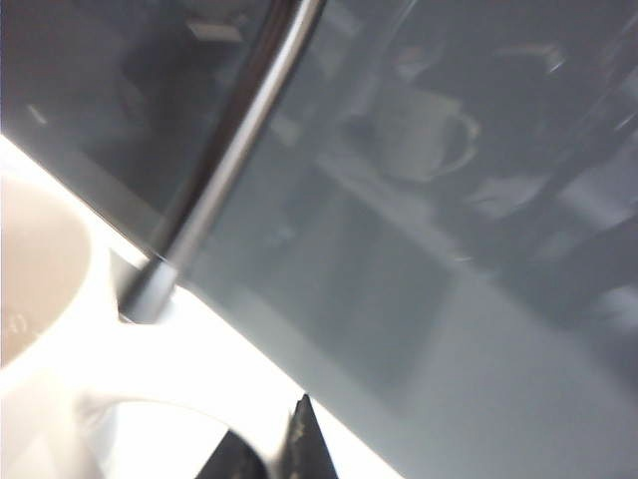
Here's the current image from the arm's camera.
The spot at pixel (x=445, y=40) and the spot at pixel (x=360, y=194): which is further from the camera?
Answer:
the spot at pixel (x=360, y=194)
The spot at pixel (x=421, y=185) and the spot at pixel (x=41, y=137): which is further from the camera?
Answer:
the spot at pixel (x=41, y=137)
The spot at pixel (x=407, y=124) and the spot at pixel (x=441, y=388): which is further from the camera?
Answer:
the spot at pixel (x=441, y=388)
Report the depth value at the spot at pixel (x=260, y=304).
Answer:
0.380 m
